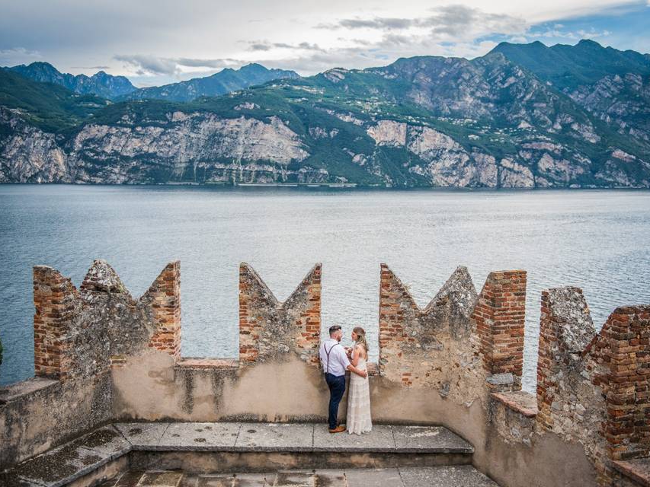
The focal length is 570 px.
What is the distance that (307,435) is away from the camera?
8.80m

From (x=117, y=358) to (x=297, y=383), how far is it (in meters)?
2.96

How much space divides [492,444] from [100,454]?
18.5ft

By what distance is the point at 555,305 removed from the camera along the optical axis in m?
7.14

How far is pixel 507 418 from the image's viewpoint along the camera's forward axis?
26.1 ft

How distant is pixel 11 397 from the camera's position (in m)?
7.71

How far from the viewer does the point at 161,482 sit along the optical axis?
8039 millimetres

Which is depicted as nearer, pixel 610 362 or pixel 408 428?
pixel 610 362

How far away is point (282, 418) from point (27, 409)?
12.3ft

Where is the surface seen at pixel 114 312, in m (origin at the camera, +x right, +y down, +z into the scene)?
(-3.41, 1.12, 9.21)

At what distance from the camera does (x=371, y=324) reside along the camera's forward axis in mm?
36145

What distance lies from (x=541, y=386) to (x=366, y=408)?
110 inches

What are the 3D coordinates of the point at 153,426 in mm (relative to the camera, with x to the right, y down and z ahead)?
(-2745, 2937, 9103)

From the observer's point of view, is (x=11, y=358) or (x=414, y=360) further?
(x=11, y=358)

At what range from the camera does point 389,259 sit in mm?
61414

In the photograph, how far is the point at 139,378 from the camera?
9276mm

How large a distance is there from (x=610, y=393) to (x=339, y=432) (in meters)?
4.17

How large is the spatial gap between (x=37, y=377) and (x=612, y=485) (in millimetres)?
7853

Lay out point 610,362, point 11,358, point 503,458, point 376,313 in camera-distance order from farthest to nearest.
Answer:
point 376,313, point 11,358, point 503,458, point 610,362

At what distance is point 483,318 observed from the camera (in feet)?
27.7

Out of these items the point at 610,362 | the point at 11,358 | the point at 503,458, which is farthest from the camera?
the point at 11,358

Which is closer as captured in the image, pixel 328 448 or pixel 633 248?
pixel 328 448

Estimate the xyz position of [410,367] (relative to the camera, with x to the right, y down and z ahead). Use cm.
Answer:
(140, 204, 930)
